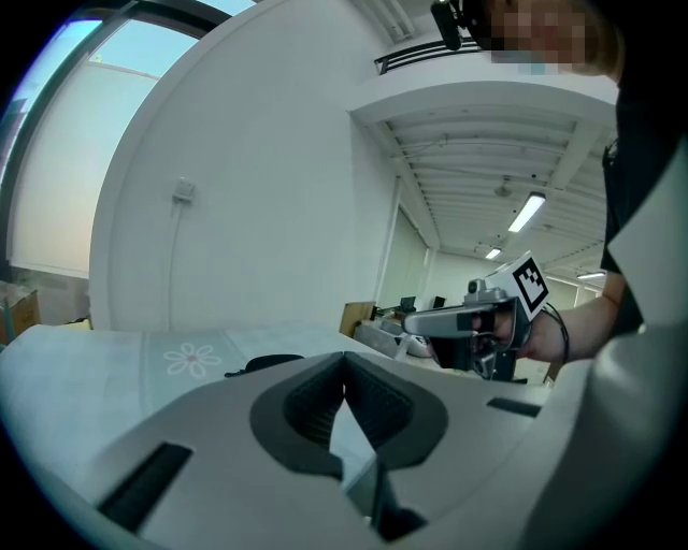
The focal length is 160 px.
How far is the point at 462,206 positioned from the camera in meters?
2.47

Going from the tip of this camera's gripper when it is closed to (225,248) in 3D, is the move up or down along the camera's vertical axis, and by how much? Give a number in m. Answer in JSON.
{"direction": "up", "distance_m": 0.173}

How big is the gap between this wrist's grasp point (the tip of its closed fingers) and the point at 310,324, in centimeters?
69.4

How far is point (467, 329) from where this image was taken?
148 millimetres

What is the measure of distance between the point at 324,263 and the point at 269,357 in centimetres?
90.9

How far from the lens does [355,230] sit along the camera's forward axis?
146.6 cm

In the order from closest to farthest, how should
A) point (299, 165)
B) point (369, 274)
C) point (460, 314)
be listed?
point (460, 314) → point (299, 165) → point (369, 274)

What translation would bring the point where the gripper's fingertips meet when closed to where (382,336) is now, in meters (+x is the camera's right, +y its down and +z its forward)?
(0.365, 0.566, 1.395)

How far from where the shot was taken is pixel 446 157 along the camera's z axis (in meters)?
1.55

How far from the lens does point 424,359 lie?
254.6 cm

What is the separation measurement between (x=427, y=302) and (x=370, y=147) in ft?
16.76

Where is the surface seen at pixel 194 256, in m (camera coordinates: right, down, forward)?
(-0.659, -0.077, 0.562)

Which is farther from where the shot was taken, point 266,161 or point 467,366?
point 266,161

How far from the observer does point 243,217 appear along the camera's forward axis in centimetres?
71.0

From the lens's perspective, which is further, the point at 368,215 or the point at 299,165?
the point at 368,215

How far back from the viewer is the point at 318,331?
70.2 centimetres

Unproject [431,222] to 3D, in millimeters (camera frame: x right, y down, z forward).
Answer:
(2071, -1205, 3479)

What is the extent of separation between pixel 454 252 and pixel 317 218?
17.986 ft

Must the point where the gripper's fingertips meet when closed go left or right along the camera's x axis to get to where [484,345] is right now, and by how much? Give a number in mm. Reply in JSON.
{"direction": "right", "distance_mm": 177}

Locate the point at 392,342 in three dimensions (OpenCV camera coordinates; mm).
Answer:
(462, 650, 1433)

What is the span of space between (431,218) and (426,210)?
1.917 ft

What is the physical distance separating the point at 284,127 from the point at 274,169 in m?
0.28

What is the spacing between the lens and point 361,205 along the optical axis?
1.47 metres

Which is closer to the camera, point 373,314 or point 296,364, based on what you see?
point 296,364

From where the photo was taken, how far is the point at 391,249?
2572 mm

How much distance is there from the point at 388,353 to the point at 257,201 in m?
1.61

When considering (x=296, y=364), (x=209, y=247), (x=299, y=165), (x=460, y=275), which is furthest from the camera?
(x=460, y=275)
